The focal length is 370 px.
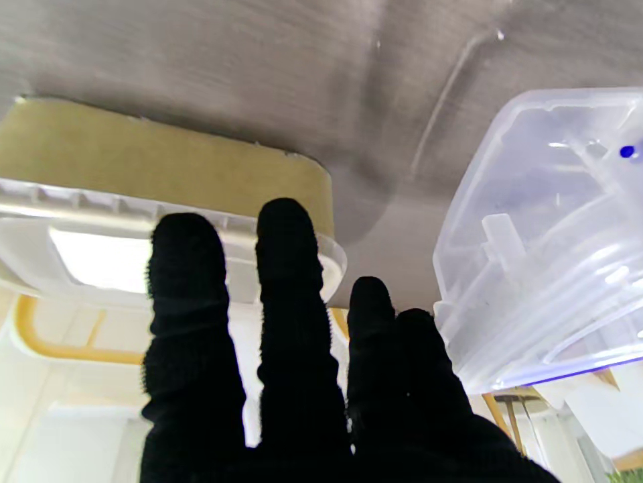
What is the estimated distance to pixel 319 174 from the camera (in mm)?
195

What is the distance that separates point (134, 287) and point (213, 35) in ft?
0.436

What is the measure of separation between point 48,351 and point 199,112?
285mm

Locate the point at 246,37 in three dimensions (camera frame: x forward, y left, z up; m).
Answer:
(0.137, 0.027, 0.075)

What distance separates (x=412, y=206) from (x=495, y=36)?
0.118 meters

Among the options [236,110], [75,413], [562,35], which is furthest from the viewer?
[75,413]

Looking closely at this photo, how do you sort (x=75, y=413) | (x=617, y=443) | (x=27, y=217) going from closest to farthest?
1. (x=27, y=217)
2. (x=75, y=413)
3. (x=617, y=443)

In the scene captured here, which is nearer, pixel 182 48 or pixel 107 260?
pixel 182 48

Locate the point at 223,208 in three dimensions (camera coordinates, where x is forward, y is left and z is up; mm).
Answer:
(165, 42, 14)

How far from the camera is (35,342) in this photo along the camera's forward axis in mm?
339

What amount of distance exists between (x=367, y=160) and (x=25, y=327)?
1.092ft

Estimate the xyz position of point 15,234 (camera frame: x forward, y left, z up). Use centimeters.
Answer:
(15.9, 12.0, 0.3)

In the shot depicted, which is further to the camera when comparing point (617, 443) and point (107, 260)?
point (617, 443)

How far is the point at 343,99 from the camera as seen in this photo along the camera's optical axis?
16.0cm

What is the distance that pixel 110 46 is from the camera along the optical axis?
145mm

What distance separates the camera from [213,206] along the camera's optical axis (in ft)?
0.537

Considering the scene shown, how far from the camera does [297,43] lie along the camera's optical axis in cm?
13.8

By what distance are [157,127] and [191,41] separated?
0.051 m

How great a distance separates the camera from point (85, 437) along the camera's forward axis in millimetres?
314

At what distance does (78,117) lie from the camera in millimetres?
168

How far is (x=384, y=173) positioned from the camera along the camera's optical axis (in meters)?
0.203

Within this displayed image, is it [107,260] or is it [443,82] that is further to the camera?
[107,260]

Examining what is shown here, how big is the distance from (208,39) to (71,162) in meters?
0.074
